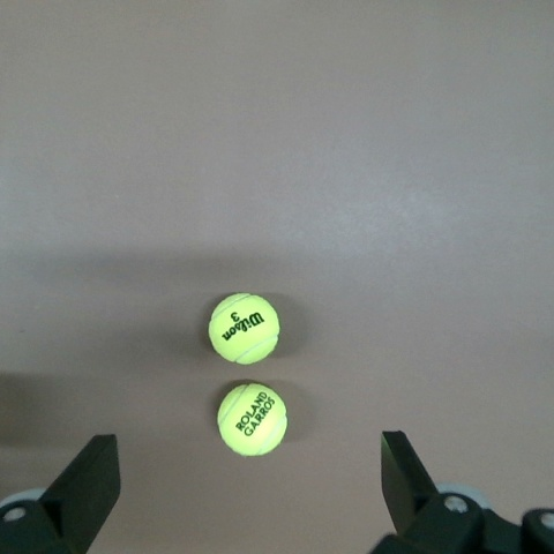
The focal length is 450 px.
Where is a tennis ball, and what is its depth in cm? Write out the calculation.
Location: (252, 414)
Opposite edges: (252, 383), (252, 455)
Size in pixels = 455 - 383 = 72 px
True size: about 6.8 cm
Distance = focal length * true size / size in pixels = 450 * 6.8 / 72 = 42.5 cm
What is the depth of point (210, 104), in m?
0.456
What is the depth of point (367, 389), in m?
0.479
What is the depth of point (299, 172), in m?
0.460
